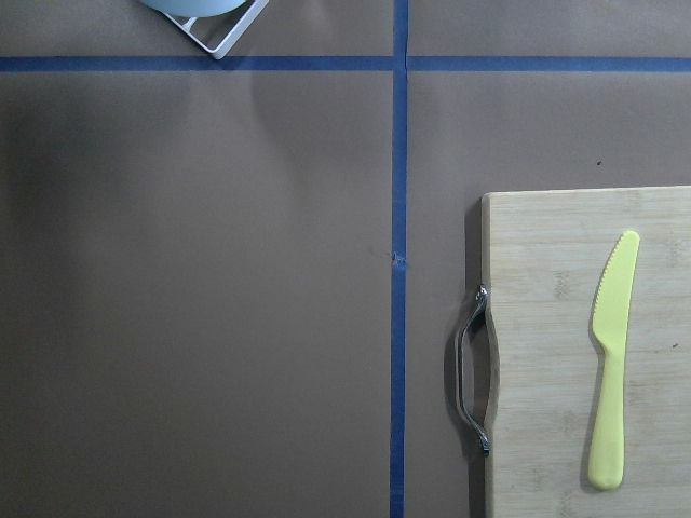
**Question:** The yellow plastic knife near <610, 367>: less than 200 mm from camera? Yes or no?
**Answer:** No

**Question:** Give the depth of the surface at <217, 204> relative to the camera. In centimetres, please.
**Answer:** 35 cm

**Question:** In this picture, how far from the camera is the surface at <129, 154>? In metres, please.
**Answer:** 0.34 m

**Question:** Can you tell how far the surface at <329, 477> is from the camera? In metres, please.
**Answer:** 0.36 m

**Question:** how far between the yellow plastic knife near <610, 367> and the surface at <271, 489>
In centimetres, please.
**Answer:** 25 cm

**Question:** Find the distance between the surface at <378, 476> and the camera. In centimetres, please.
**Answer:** 36 cm

